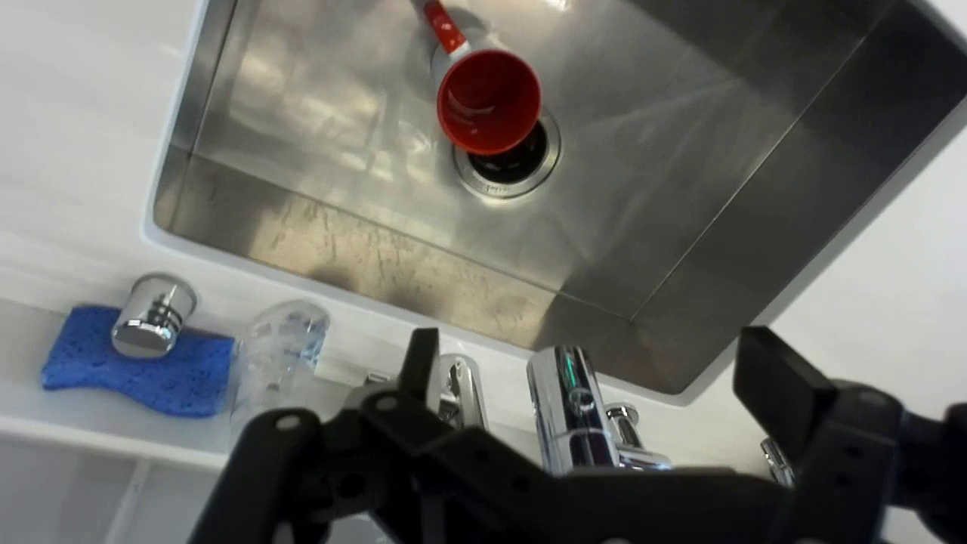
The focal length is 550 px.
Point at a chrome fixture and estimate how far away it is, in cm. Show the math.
Location: (162, 301)
Endpoints: (134, 357), (174, 276)
Apparent size = sqrt((174 - 134)^2 + (357 - 276)^2) = 90 px
Actual size: about 6.6 cm
Distance from the camera = focal length * actual size / apparent size = 550 * 6.6 / 90 = 40.3 cm
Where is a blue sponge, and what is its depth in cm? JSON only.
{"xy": [176, 384], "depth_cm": 40.7}
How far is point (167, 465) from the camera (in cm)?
39.0
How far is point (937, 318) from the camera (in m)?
0.594
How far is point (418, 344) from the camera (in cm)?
14.2
